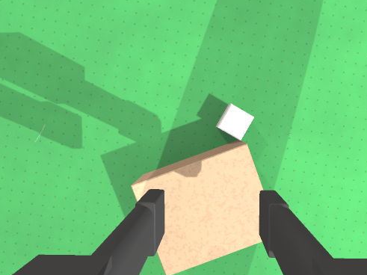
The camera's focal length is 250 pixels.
Hey, is the hand aimed at the box at (206, 205) to within about 3 centimeters?
Options: No | Yes
Yes

Hey, is the hand aimed at the cube at (234, 122) to within about 4 centimeters?
Options: Yes | No
No

How far in front of the tool tip does the cube at (234, 122) sit along the gripper's pointing direction, ignoring sideways offset?
Options: 1.6 centimeters | 3.4 centimeters | 7.0 centimeters
7.0 centimeters

